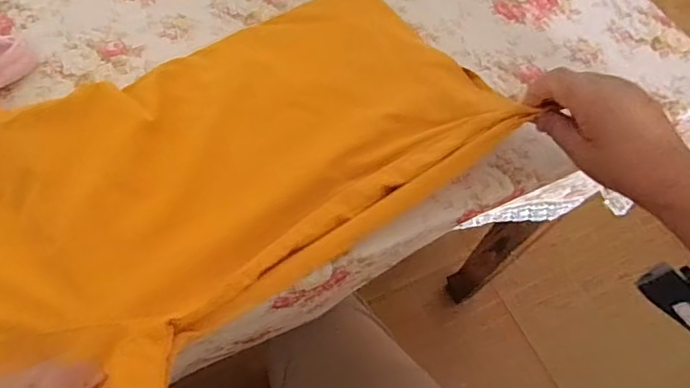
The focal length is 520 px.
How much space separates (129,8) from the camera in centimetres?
54.1

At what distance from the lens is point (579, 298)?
128.7 centimetres

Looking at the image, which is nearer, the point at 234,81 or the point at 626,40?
the point at 234,81

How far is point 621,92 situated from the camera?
1.349ft

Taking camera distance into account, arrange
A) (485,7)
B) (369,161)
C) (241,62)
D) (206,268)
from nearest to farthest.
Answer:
(206,268) < (369,161) < (241,62) < (485,7)

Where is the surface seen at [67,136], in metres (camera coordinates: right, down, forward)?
(-0.248, -0.051, 0.434)

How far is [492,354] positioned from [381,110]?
0.942 metres

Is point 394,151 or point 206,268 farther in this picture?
point 394,151

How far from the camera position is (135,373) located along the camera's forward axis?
338mm

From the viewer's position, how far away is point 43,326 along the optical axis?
0.375 metres

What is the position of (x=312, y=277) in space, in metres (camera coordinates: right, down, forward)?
(-0.030, 0.071, 0.435)

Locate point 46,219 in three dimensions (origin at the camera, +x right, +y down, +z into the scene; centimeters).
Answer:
(-25.2, 2.1, 40.9)

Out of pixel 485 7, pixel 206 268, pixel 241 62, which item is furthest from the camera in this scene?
pixel 485 7

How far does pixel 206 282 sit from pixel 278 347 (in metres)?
0.258

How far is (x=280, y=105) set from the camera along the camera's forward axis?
19.16 inches

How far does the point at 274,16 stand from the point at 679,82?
0.429 metres

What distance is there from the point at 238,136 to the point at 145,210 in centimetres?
10.7

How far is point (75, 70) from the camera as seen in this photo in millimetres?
499

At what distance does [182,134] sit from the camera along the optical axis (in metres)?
0.462

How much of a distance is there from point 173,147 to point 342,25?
0.723ft

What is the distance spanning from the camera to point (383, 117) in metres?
0.484

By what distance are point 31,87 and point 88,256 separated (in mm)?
206

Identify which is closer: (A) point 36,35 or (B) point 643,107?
(B) point 643,107
